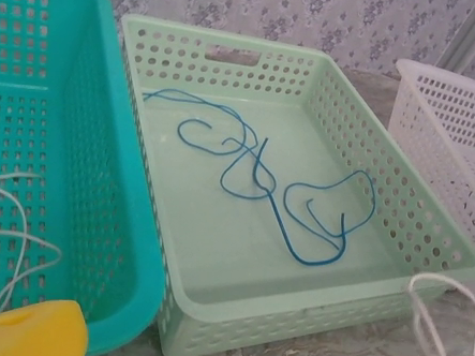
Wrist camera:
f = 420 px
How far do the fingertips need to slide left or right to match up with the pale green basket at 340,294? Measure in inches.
right 1.2 in
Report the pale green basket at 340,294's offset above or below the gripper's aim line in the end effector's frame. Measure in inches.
down 4.4 in
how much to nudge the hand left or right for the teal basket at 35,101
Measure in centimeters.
left 24.1 cm
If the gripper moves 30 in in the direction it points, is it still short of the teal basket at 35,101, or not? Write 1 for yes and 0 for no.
0
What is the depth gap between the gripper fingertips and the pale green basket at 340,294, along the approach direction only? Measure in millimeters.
134 mm
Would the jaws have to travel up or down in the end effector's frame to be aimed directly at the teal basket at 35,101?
down
